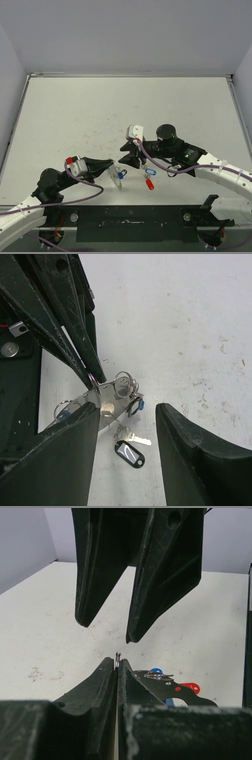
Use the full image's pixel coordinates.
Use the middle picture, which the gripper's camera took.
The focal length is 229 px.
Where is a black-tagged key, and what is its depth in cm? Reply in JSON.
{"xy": [128, 452], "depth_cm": 32.6}
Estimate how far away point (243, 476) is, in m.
0.043
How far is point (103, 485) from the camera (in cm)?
30.9
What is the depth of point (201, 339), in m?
0.412
